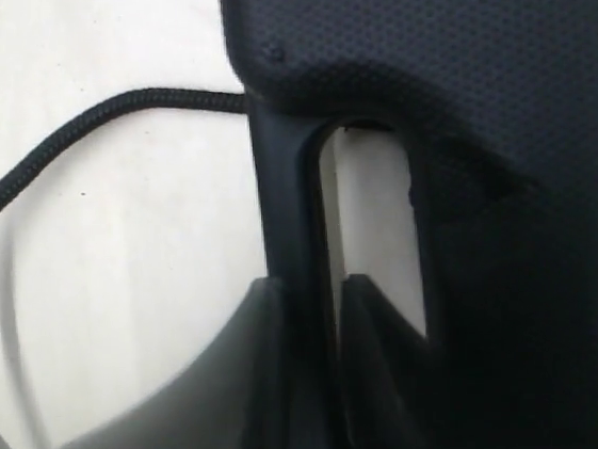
[request] How far off is pixel (181, 27) from whoever took this picture? Report lengths in meters.
[reply] 0.162
[request] Where along the depth axis is pixel (62, 319), counting from the camera? Report lengths in meters.
[reply] 0.184
[request] Guess how far pixel (568, 65) is from the lens. Report lengths in meters.
[reply] 0.089
[request] What is the distance between the camera and pixel (179, 283)? Report lengths in meters.
[reply] 0.173
[request] Okay, pixel (546, 150) versus pixel (68, 98): which one's closer to the camera?
[reply] pixel (546, 150)
[request] How far back from the lens is pixel (353, 187)? Report lengths in meters.
[reply] 0.157
